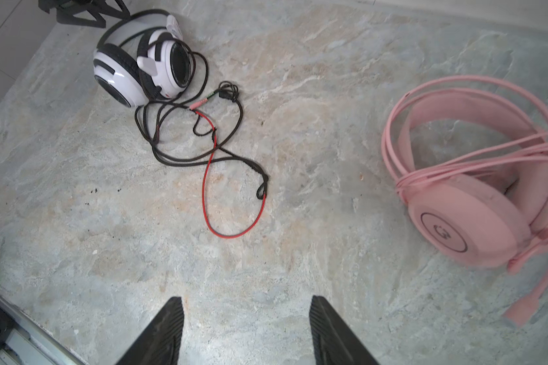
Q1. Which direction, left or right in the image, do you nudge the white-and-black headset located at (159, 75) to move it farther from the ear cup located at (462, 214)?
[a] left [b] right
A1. [a] left

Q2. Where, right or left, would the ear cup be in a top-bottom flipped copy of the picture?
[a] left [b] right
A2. [b] right

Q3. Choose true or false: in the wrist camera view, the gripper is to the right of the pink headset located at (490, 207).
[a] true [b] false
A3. [b] false

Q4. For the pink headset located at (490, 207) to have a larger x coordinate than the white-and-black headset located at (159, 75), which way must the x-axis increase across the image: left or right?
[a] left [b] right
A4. [b] right

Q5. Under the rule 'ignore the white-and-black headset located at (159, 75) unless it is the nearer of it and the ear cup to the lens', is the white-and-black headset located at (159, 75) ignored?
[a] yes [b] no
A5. [a] yes

